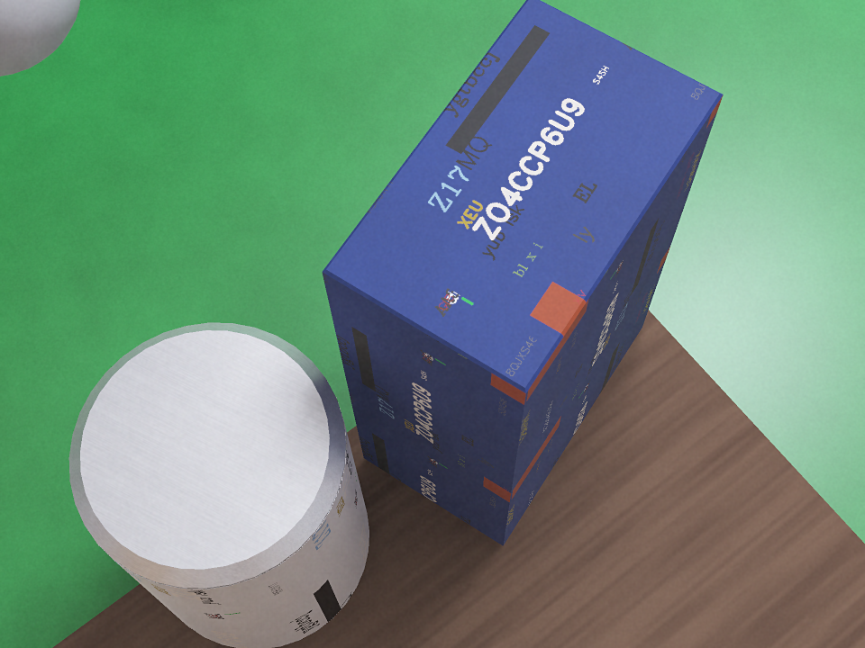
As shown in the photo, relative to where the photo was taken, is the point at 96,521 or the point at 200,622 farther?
the point at 200,622

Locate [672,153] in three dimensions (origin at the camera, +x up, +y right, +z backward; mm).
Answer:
(42, 60, -320)

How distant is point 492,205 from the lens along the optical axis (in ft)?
1.034

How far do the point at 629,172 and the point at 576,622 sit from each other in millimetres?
177

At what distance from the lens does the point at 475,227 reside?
0.313 metres

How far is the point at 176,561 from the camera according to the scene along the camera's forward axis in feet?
1.077

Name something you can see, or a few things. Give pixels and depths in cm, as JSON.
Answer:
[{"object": "box", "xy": [514, 262], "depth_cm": 30.9}]

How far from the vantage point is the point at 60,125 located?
508mm

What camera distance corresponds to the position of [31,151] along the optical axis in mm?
504

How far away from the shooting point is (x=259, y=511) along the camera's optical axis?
0.333 metres

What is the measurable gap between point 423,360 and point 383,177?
188 mm

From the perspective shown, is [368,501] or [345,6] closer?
[368,501]

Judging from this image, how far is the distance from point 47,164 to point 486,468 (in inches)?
9.27

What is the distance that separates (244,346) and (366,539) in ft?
0.333

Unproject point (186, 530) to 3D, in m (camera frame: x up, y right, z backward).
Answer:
(-0.053, -0.063, -0.331)

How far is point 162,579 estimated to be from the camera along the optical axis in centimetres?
33.0

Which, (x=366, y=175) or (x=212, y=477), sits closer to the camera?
(x=212, y=477)

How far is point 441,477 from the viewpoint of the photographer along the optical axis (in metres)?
0.409
